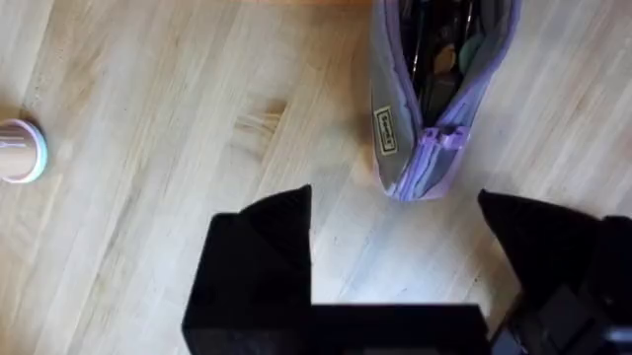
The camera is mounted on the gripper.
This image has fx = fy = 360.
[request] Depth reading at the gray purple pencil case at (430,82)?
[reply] Approximately 306 mm.
